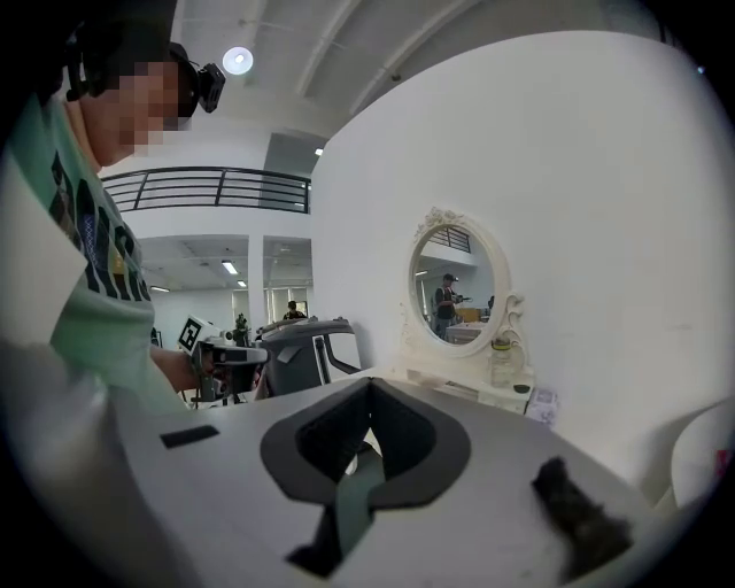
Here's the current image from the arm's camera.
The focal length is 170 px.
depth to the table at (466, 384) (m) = 0.6
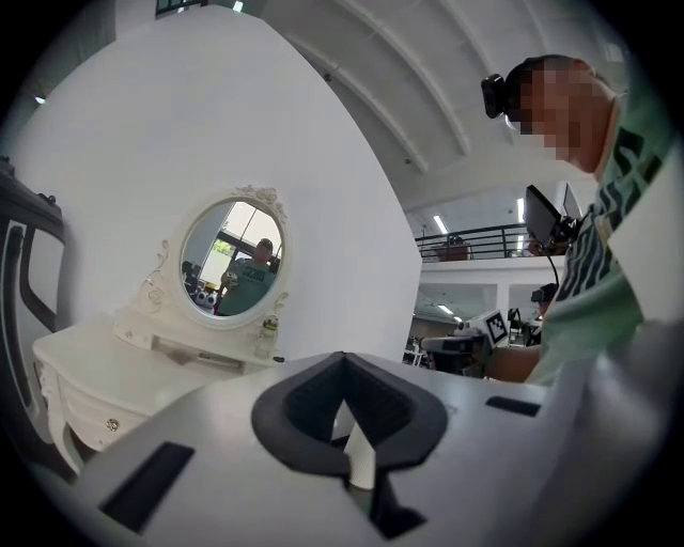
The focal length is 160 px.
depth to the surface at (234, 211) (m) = 0.7
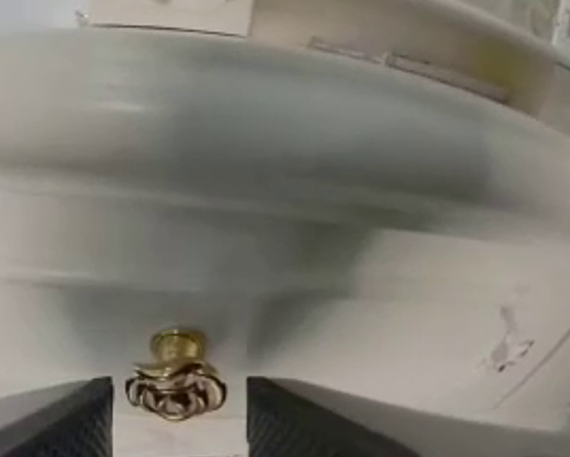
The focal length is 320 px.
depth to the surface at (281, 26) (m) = 0.3
